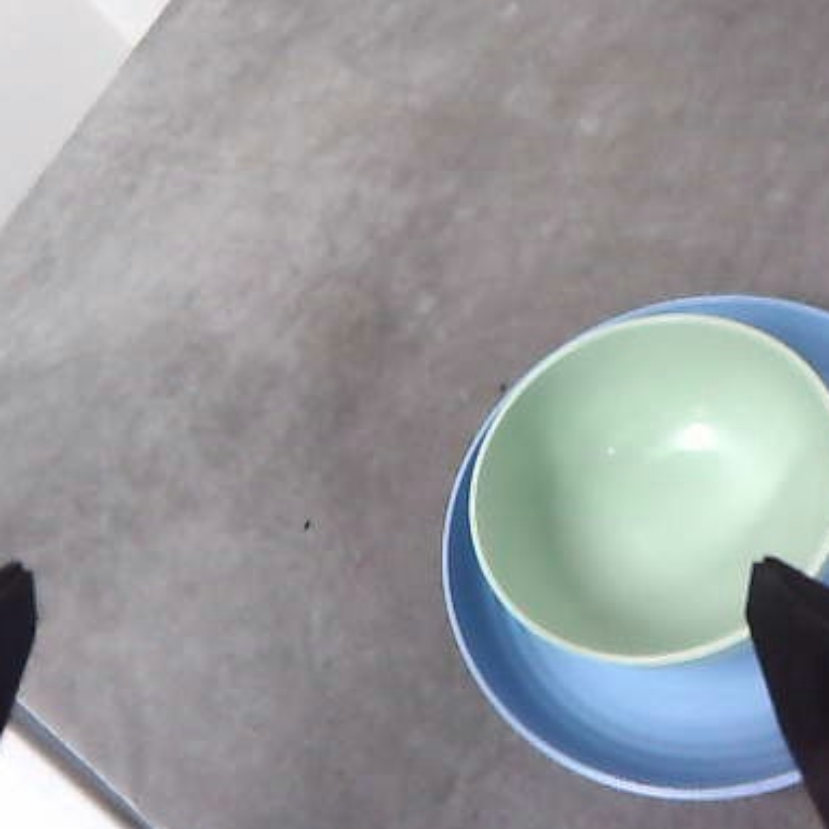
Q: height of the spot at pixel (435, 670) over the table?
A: 0.0 inches.
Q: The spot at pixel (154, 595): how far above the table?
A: 0.0 inches.
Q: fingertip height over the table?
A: 10.5 inches.
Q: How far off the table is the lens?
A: 14.5 inches.
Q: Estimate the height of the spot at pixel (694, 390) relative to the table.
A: 0.9 inches.
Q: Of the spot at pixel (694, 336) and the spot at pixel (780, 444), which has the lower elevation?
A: The spot at pixel (780, 444).
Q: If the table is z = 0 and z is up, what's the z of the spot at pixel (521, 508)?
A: 1.4 inches.
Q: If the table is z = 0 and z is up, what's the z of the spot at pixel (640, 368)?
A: 1.4 inches.
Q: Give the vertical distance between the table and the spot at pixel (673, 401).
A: 0.7 inches.
